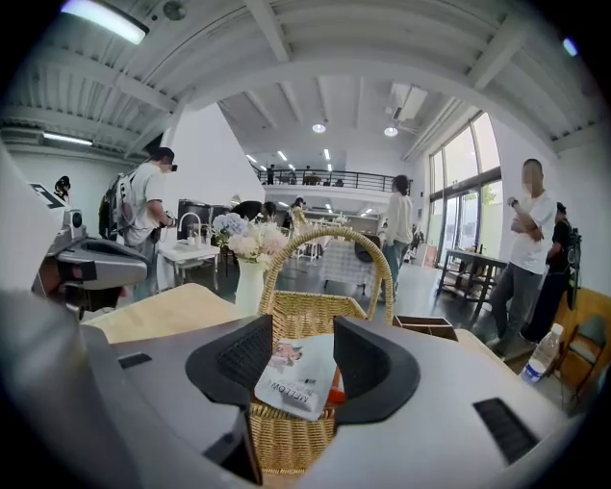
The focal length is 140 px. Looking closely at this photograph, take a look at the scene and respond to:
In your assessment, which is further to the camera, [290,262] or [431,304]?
[290,262]

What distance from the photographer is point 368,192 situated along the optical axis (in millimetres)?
4908

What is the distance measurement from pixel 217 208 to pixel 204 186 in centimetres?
47.6

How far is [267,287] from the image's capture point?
14.2 cm

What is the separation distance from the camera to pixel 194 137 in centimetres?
163.4

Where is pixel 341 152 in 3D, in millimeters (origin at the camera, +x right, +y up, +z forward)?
(1373, 3538, 4965)

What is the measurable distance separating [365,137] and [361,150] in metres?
0.517

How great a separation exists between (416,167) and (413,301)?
5.174 metres

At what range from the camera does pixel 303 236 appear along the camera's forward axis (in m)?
0.143

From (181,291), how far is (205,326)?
0.299m

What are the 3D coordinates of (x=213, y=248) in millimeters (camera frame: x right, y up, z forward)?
(-873, -41, 1238)

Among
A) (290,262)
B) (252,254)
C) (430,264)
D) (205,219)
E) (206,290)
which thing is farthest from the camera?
(430,264)

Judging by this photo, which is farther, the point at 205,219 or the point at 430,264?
the point at 430,264

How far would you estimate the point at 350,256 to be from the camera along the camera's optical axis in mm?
1695

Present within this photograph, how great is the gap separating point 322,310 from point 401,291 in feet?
7.542

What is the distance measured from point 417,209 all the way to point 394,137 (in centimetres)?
274.4

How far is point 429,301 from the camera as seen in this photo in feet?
5.150

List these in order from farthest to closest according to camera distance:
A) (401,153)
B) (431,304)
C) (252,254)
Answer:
(401,153) > (431,304) > (252,254)

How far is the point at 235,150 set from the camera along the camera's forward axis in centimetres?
287.3

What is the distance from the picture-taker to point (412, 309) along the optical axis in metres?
1.405

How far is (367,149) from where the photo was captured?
4636 mm

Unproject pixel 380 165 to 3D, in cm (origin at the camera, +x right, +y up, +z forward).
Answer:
(283.7, 300.0, 473.8)

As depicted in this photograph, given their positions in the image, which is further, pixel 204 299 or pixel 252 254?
pixel 204 299
